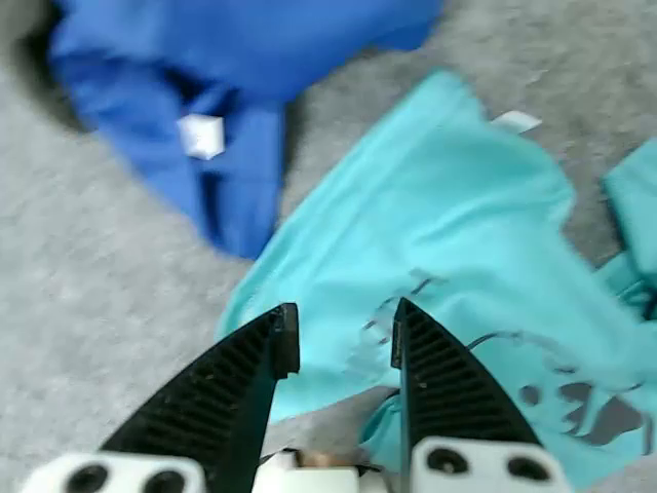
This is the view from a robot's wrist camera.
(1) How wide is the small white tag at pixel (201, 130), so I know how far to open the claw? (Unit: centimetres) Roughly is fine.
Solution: about 2 cm
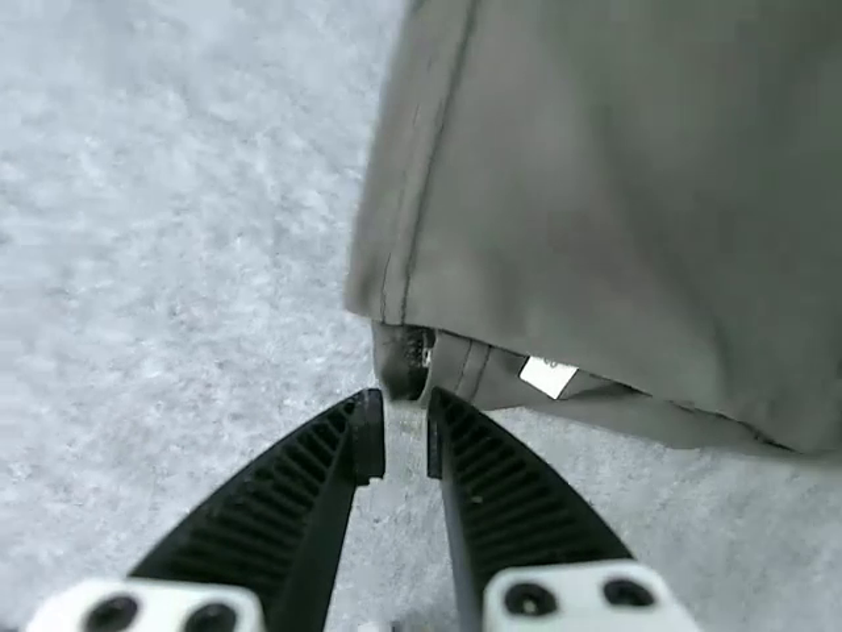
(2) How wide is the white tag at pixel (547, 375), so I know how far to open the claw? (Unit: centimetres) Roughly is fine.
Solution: about 1 cm
